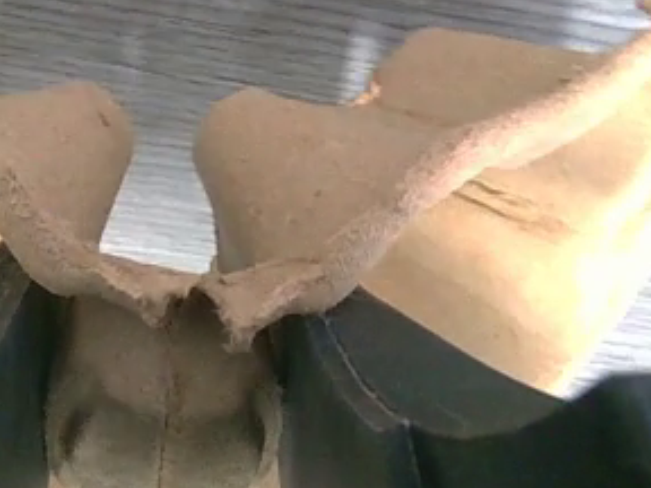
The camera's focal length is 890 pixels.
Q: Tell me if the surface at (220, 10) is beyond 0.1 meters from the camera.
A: Yes
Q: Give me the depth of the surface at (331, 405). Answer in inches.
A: Maybe 3.4 inches.
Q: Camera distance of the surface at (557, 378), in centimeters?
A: Looks like 17.3 centimeters.
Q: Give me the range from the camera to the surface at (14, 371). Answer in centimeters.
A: Close to 9.8 centimeters.
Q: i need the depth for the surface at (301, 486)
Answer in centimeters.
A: 10.8 centimeters from the camera.
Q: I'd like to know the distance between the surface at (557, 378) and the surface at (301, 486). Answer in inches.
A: They're about 3.1 inches apart.
